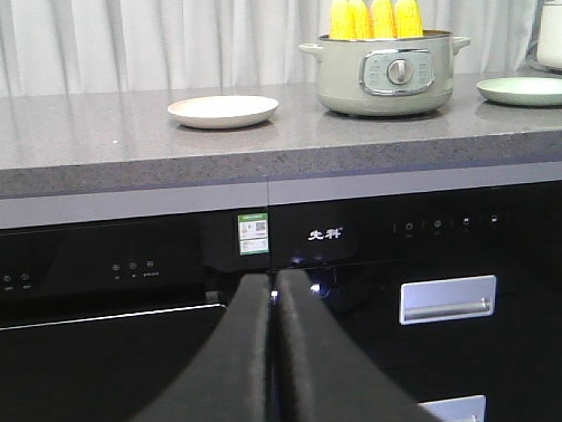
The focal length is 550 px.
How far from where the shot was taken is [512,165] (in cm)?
86.5

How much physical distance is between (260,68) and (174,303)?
0.73 meters

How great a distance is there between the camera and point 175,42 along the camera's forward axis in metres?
1.33

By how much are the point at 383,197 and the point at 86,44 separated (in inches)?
33.11

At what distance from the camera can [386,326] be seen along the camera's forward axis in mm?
940

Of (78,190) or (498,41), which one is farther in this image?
(498,41)

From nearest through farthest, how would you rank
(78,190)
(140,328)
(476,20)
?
(78,190)
(140,328)
(476,20)

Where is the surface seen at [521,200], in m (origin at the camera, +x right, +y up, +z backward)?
(0.381, 0.018, -0.893)

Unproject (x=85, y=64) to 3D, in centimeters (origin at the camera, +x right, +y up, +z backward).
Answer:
(-46.9, 35.2, -130.4)

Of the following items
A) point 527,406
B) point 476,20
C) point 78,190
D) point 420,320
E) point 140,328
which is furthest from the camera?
point 476,20

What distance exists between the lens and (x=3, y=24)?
4.105ft

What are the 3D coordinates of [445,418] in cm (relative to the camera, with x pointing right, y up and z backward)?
(29.2, -36.8, -102.9)

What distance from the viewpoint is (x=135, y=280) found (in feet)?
2.74

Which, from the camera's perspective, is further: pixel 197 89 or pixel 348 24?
pixel 197 89

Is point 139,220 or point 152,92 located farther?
point 152,92

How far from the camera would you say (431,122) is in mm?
910

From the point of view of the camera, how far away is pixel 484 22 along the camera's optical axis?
1412 mm

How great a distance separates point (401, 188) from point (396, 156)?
0.06 m

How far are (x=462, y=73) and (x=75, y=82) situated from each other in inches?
38.81

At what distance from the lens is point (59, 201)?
77.1 cm

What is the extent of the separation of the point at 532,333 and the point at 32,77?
1194mm

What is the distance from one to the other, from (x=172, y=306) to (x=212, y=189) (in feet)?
0.63

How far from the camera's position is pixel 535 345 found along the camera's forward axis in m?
1.00
